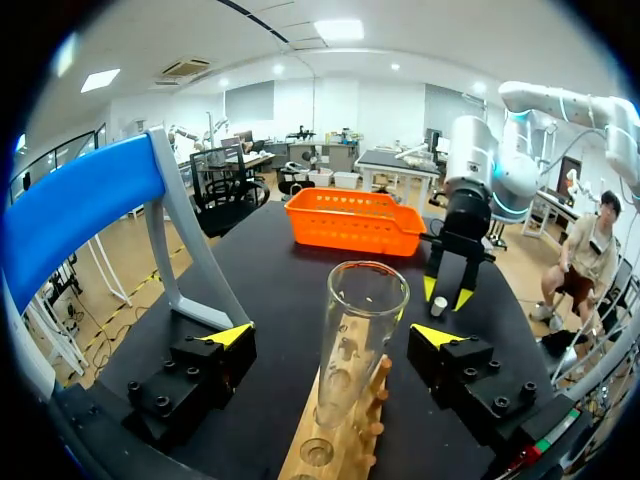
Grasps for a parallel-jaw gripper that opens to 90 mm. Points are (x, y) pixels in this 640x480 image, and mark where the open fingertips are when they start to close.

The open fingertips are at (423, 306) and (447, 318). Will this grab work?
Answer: Yes

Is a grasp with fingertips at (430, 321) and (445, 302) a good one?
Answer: Yes

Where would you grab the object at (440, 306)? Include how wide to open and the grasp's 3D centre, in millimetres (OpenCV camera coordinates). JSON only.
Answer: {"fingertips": [[420, 306], [452, 314]], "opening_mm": 57, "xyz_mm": [169, 97, 296]}

